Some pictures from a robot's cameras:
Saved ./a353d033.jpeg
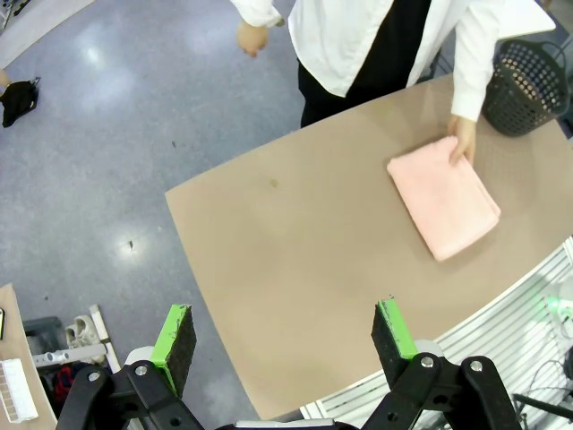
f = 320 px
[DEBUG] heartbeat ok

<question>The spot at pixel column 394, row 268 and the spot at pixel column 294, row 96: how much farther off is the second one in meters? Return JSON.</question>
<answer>{"value_m": 1.11}</answer>
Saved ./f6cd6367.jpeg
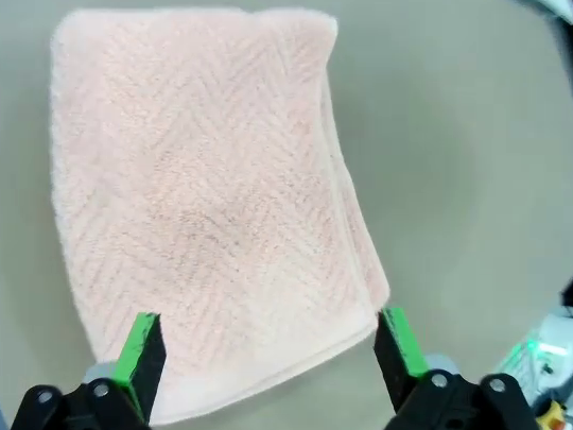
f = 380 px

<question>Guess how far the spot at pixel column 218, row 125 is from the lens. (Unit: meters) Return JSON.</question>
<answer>{"value_m": 0.25}</answer>
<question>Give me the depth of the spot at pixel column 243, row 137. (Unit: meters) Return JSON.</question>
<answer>{"value_m": 0.26}</answer>
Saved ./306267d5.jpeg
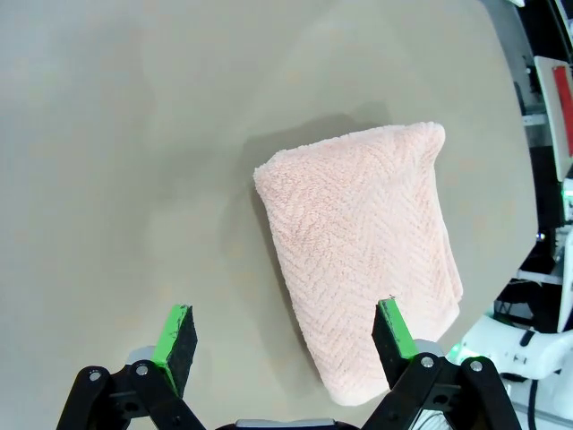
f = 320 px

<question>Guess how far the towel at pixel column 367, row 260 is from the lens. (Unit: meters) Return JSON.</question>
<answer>{"value_m": 0.27}</answer>
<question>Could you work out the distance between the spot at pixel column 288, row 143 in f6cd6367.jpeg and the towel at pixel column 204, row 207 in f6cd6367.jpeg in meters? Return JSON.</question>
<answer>{"value_m": 0.08}</answer>
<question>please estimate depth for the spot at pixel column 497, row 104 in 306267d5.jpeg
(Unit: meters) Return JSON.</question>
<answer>{"value_m": 0.52}</answer>
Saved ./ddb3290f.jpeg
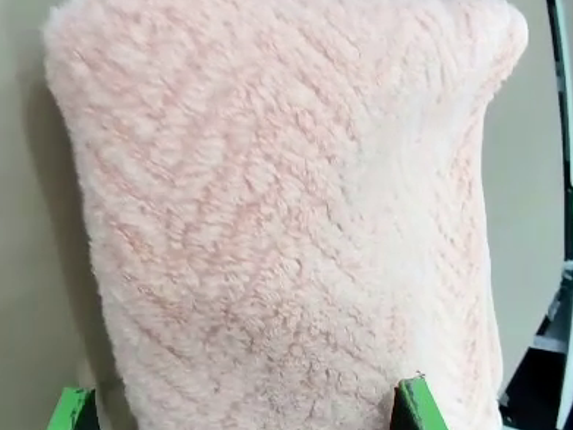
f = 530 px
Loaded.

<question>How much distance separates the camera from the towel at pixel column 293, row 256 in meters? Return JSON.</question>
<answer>{"value_m": 0.12}</answer>
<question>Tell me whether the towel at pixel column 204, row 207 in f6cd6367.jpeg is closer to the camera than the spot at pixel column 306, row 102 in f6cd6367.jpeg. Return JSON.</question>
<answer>{"value": true}</answer>
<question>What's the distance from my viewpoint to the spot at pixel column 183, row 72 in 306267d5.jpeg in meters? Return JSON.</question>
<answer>{"value_m": 0.25}</answer>
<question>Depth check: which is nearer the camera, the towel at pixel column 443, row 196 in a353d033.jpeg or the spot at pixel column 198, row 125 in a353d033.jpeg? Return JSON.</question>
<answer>{"value": "towel at pixel column 443, row 196 in a353d033.jpeg"}</answer>
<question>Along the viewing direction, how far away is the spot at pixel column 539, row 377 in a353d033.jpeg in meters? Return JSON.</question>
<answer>{"value_m": 0.73}</answer>
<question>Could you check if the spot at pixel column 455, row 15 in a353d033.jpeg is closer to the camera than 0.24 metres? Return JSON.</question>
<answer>{"value": false}</answer>
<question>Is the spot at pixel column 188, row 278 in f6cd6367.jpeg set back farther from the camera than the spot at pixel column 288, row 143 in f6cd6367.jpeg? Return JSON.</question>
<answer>{"value": false}</answer>
